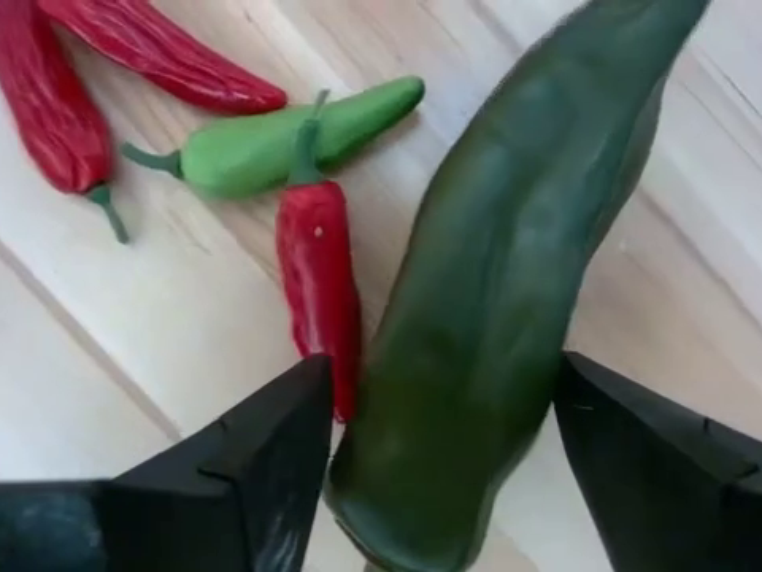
end effector move to the large dark green pepper at pixel (492, 302) (L/R, U/D, F/B) (centimetres; use signs: + is right and down and forward) = 0.6, -2.3, -1.4
